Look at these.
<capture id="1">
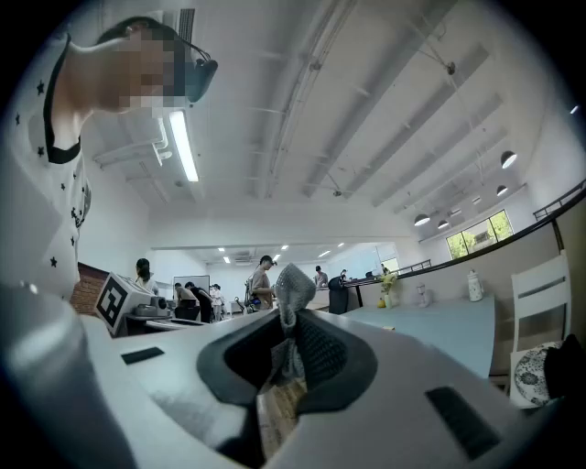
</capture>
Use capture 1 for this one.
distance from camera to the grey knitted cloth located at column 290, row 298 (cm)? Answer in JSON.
{"value_cm": 10}
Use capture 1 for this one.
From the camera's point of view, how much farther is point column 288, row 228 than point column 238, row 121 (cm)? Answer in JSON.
{"value_cm": 164}
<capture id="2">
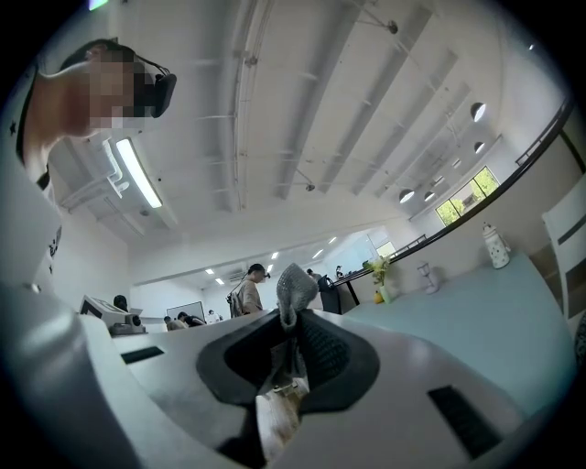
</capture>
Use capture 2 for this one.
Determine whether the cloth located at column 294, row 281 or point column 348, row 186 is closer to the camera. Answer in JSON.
{"value": "cloth located at column 294, row 281"}
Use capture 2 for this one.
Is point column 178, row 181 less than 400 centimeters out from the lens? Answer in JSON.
{"value": true}
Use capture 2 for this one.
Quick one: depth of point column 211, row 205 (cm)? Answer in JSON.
{"value_cm": 285}
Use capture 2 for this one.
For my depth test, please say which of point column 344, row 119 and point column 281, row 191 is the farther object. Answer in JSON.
{"value": "point column 281, row 191"}
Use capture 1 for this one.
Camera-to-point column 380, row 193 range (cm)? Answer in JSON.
{"value_cm": 439}
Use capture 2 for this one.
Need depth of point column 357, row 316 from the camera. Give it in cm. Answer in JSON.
{"value_cm": 84}
